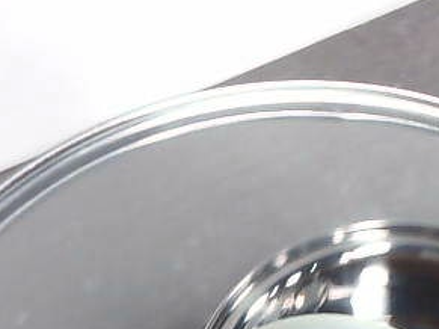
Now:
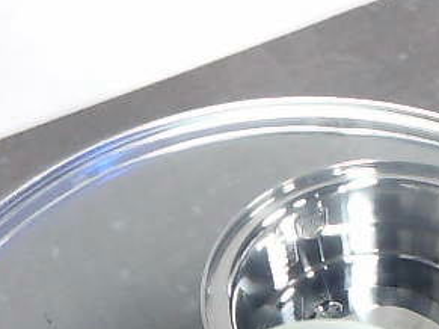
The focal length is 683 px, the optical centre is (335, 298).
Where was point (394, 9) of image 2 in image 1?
[384, 33]
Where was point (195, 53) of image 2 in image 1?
[170, 87]
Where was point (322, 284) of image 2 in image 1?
out of view
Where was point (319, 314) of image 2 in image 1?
out of view
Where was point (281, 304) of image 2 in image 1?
out of view
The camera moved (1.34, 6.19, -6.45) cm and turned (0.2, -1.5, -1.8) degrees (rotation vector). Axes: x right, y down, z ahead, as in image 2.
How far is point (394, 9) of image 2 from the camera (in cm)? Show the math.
Same point in image 1: (384, 33)
Lens distortion: small
Corrected for the turn = (384, 33) rotated by (-0.2, 1.5, 1.8) degrees = (410, 37)
Parallax in y = 37 - 9 = 28 px
Pixels from centre = 37 - 298 = -261 px
Depth = (focal length × move down - pixels from centre × move ahead) / parallax = (683 × 6.19 - (-261) × (-6.45)) / 28 = (4227.77 - 1683.45) / 28 = 2544.32 / 28 = 90.9 cm
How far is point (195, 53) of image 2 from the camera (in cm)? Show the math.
Same point in image 1: (170, 87)
Lens distortion: small
Corrected for the turn = (170, 87) rotated by (-0.2, 1.5, 1.8) degrees = (196, 86)
Parallax in y = 86 - 53 = 33 px
Pixels from centre = 86 - 298 = -212 px
Depth = (focal length × move down - pixels from centre × move ahead) / parallax = (683 × 6.19 - (-212) × (-6.45)) / 33 = (4227.77 - 1367.4) / 33 = 2860.37 / 33 = 86.7 cm
